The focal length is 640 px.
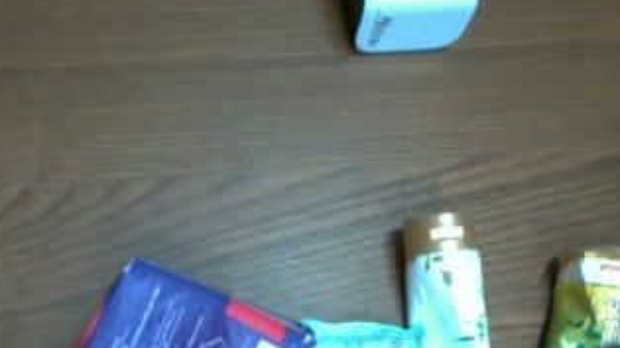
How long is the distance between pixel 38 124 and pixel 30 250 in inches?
3.51

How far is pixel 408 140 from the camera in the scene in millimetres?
489

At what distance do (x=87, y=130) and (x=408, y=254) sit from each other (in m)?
0.238

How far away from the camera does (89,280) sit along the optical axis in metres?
0.411

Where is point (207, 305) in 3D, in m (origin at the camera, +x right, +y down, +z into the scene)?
(-0.059, 0.076, 0.362)

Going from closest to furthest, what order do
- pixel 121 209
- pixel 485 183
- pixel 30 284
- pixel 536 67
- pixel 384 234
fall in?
pixel 30 284 → pixel 121 209 → pixel 384 234 → pixel 485 183 → pixel 536 67

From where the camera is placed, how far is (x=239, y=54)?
488 millimetres

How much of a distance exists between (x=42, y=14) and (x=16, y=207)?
14.7cm

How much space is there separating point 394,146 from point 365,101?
42 millimetres

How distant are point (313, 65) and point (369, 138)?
0.071 metres

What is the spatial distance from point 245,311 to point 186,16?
241 mm

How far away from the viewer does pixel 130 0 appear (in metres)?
0.486

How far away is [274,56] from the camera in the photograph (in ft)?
1.616

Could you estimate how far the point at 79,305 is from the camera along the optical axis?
15.89 inches

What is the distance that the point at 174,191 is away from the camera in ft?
1.448

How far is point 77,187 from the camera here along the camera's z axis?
43.0cm

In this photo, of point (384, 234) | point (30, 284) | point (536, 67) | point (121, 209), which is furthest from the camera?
point (536, 67)

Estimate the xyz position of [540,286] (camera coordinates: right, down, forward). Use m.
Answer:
(0.169, 0.083, 0.468)

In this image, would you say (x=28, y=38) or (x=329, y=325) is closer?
(x=329, y=325)

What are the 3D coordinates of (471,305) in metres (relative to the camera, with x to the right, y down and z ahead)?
(0.102, 0.084, 0.404)

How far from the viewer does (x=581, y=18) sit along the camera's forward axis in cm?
56.2

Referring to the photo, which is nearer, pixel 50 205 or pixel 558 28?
pixel 50 205
